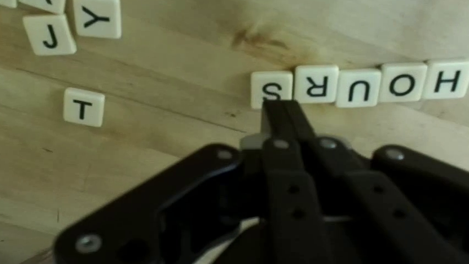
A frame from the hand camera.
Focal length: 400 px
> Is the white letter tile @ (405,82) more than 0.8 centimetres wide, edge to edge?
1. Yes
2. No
1
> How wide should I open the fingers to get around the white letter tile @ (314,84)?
1.8 centimetres.
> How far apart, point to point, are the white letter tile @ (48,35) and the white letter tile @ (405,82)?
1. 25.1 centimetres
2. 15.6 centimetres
2
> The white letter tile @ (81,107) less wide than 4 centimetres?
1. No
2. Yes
2
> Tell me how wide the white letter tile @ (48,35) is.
2.0 centimetres.
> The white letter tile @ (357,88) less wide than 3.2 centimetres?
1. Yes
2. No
1
